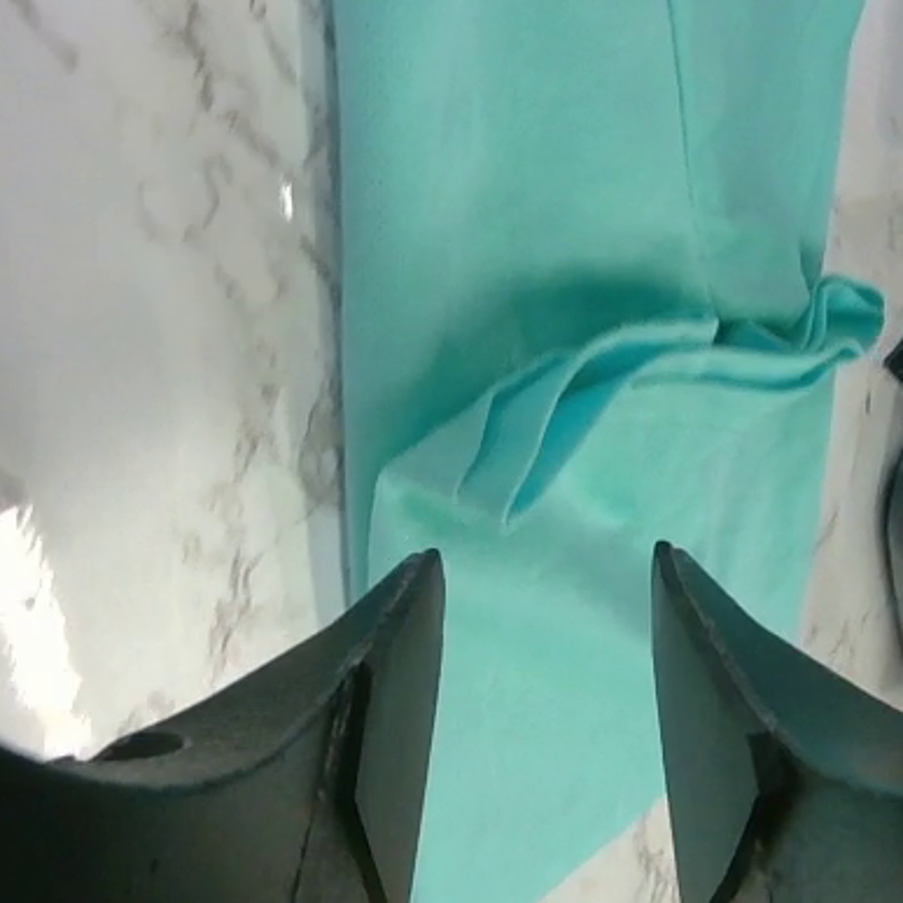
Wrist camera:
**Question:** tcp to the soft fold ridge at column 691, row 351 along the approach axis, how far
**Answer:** 8.3 cm

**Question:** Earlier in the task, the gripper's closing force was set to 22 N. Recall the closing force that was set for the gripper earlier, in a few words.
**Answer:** 22 N

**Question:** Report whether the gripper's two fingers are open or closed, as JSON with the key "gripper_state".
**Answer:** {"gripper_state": "open"}

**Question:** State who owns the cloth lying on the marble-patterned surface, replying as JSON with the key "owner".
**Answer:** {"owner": "can't tell from the photo"}

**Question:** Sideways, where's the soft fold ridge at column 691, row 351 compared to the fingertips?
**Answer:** 3.6 cm right

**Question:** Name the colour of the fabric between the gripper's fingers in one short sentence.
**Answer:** The fabric is turquoise.

